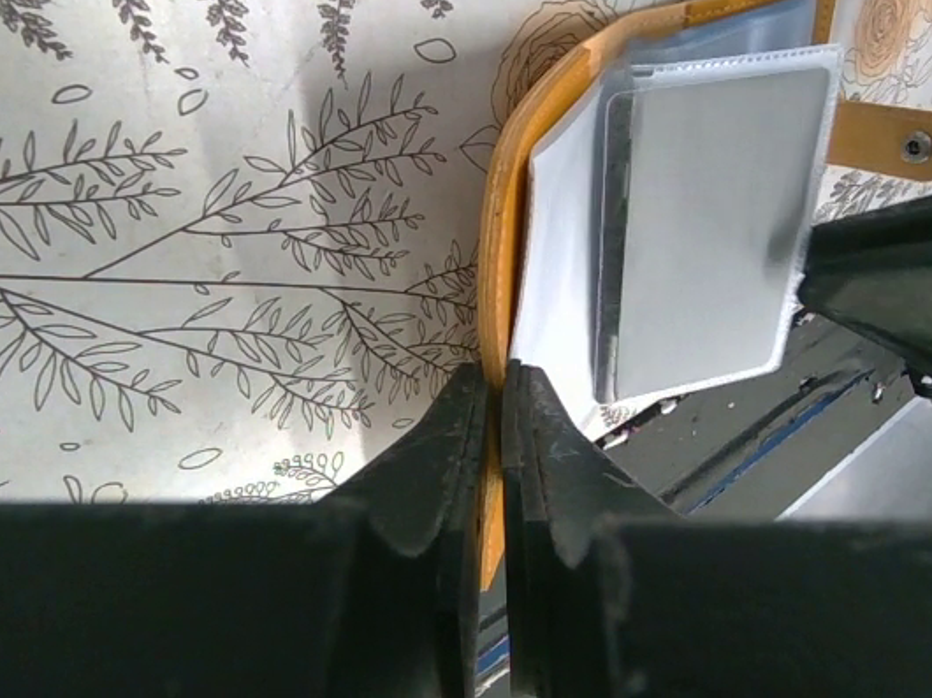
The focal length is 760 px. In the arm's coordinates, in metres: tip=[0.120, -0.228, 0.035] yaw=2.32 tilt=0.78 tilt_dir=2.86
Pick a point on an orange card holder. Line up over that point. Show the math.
Orange card holder: at (507, 210)
Where the gripper would land: (419, 325)
Offset right in the image ~ 0.003 m
Offset up in the image ~ 0.035 m
Image right, in the arm's axes = (cos(yaw), sin(yaw)) = (cos(2.32), sin(2.32)) = (-0.681, 0.732)
Image up, in the arm's axes = (-sin(yaw), cos(yaw)) = (-0.732, -0.681)
Move = offset right * image right + offset up * image up = 0.003 * (-0.681, 0.732) + 0.035 * (-0.732, -0.681) = (-0.028, -0.022) m
Target = tip + move = (0.120, -0.228) + (-0.028, -0.022) = (0.092, -0.250) m
Length of the move = sqrt((-0.028)**2 + (-0.022)**2) = 0.036 m
Lined up before the move (within 0.02 m)? 0.036 >= 0.02, so no
